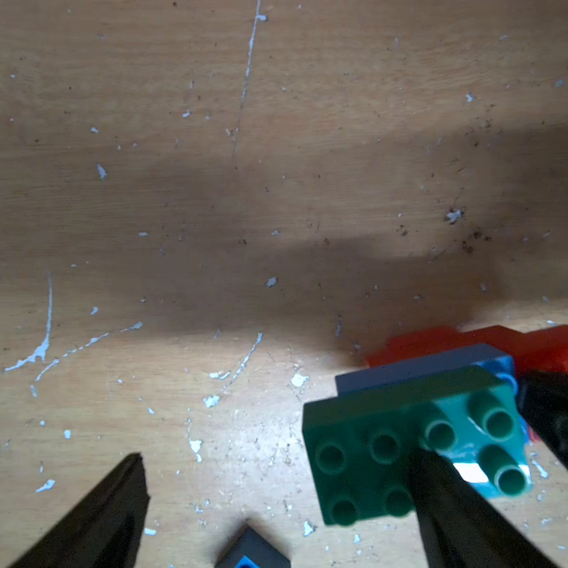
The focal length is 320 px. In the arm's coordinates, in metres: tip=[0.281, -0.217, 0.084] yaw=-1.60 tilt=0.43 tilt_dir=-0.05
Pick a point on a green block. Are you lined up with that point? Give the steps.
Green block: at (365, 468)
Going straight down, the gripper lands at: (269, 379)
Error right in the picture ≈ 0.025 m
Error up in the picture ≈ 0.005 m (measured parallel to the ground, though from here the point appears below the landing spot)
Picture right, in the arm's axes = (cos(yaw), sin(yaw)) = (cos(-1.60), sin(-1.60)) = (-0.029, -1.000)
Picture up, in the arm's axes = (-sin(yaw), cos(yaw)) = (1.000, -0.029)
Move = error right × picture right + error up × picture up = 0.025 × (-0.029, -1.000) + 0.005 × (1.000, -0.029) = (0.004, -0.025) m
Target = tip + move = (0.281, -0.217) + (0.004, -0.025) = (0.285, -0.242) m
Length of the move = √(0.004² + (-0.025)²) = 0.025 m
Lined up (within 0.02 m)? 0.025 ≥ 0.02, so no
